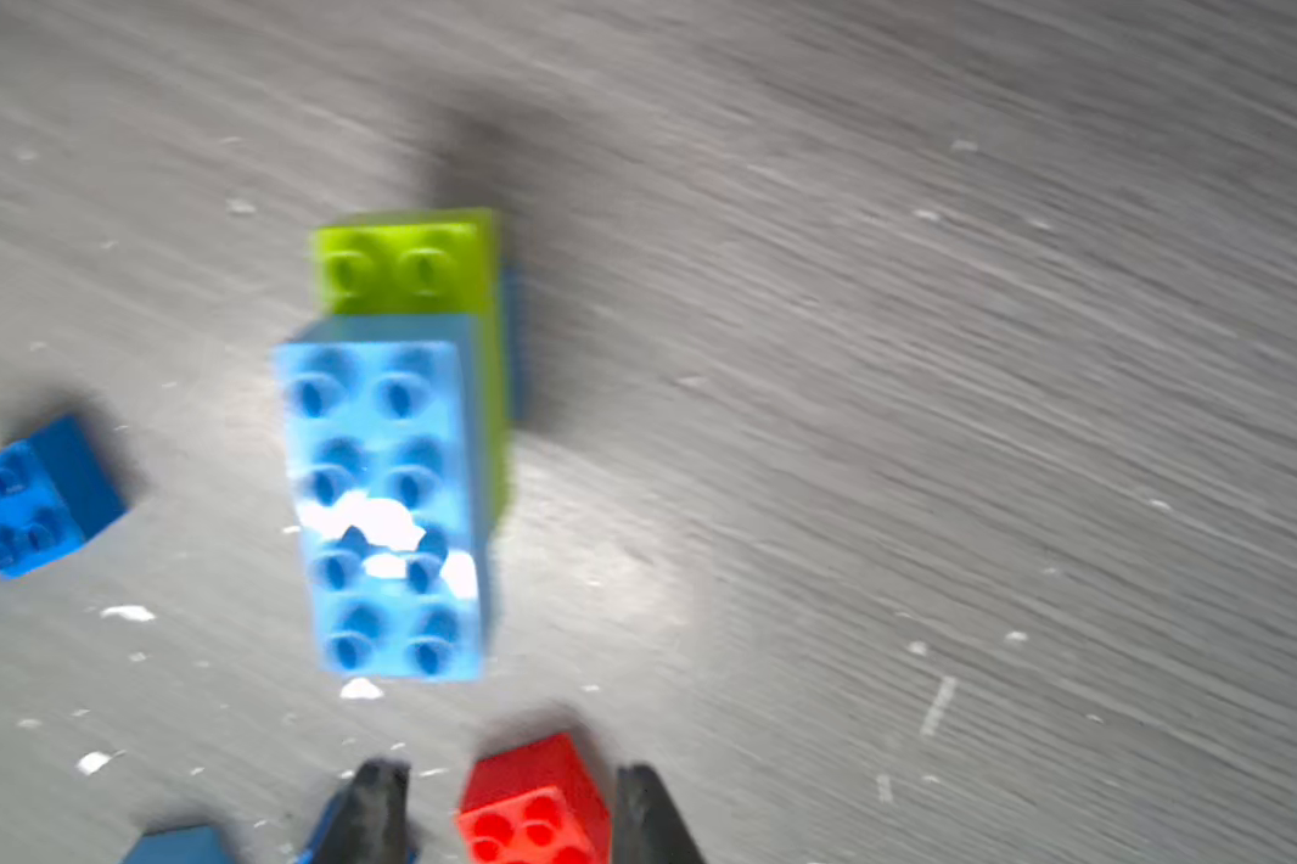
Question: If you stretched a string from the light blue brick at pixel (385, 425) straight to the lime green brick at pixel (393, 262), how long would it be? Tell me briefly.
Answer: Looks like 2.8 centimetres.

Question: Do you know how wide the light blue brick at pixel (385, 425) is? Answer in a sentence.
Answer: I'd estimate 3.4 centimetres.

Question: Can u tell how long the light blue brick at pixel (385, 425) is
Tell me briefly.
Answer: Approximately 6.6 centimetres.

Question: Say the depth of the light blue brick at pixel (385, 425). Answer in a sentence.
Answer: The depth is 14.2 centimetres.

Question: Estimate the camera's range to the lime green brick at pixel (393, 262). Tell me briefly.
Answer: Depth: 15.0 centimetres.

